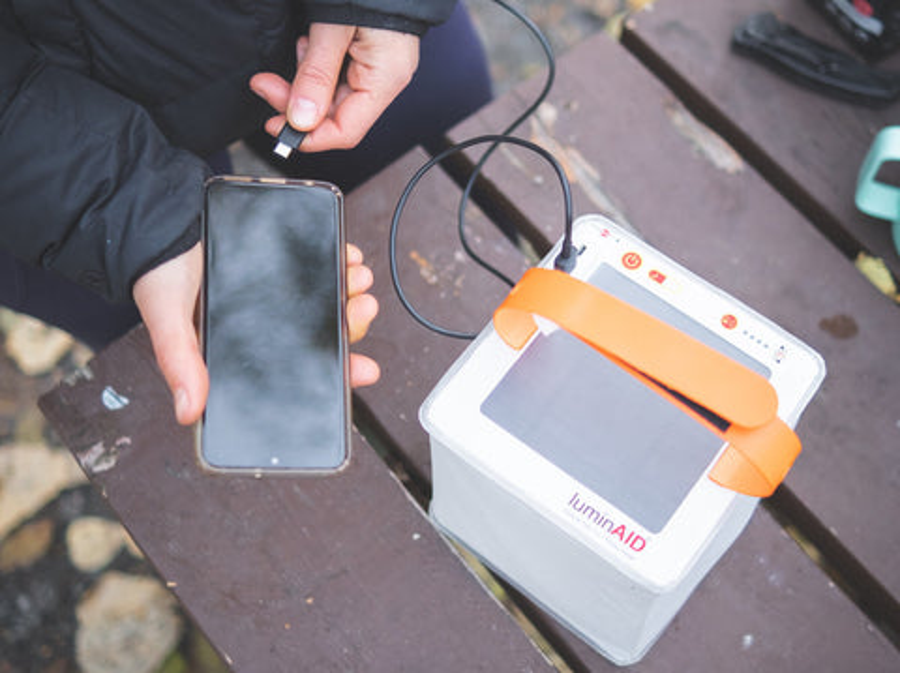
how far away is the orange strap @ (662, 366) from the camera in this shot
Roughly is fine. Tell me briefly.
The z-distance from the camera to the orange strap @ (662, 366) is 21 inches.

wondering how long the black smartphone @ (274, 327) is
Roughly is fine. Tell me briefly.
The physical length of the black smartphone @ (274, 327) comes to roughly 6 inches.

From where this photo was taken, how far away is the black smartphone @ (274, 327)? Roughly is fine. Tell me briefly.
The depth of the black smartphone @ (274, 327) is 26 inches.

